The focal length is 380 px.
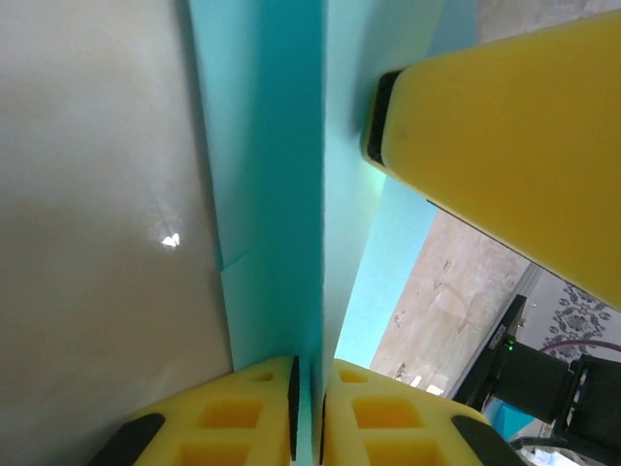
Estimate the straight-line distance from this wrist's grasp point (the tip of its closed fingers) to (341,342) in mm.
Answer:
26

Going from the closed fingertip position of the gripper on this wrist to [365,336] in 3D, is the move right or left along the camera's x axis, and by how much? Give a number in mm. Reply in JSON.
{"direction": "right", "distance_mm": 20}

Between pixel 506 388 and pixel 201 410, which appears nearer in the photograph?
pixel 201 410

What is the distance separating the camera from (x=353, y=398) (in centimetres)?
6.9

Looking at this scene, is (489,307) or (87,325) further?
(489,307)

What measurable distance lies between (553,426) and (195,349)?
0.41 m

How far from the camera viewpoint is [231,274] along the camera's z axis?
2.81 inches

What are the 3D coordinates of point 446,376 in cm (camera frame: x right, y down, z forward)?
(10.0, 9.8, 26.6)

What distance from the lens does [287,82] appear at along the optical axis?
0.193 feet

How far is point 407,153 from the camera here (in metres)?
0.05

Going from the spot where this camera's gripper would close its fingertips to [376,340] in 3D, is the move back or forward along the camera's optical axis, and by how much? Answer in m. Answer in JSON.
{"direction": "forward", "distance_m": 0.047}

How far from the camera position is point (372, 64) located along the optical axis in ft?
0.22

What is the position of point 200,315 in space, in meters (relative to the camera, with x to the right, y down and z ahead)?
(-0.019, 0.014, 0.070)

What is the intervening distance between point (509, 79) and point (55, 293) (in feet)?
0.20

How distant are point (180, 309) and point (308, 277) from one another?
0.03m

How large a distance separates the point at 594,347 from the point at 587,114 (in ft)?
2.47

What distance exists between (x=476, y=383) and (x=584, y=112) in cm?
36.5

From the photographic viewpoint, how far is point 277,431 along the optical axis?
60 millimetres

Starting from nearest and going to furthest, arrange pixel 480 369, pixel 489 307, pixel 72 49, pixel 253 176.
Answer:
pixel 72 49
pixel 253 176
pixel 489 307
pixel 480 369

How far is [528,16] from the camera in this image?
0.540ft

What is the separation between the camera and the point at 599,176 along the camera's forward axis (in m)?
0.04

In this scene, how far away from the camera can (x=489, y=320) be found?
1.121 ft

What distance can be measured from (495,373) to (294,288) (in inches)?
14.62

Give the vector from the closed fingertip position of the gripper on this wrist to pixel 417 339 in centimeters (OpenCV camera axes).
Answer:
(5.4, 1.5, 8.8)

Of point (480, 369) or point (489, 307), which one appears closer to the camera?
point (489, 307)

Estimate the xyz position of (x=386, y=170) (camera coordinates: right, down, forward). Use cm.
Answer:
(1.3, -1.1, 6.1)

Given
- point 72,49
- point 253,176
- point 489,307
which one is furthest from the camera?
point 489,307
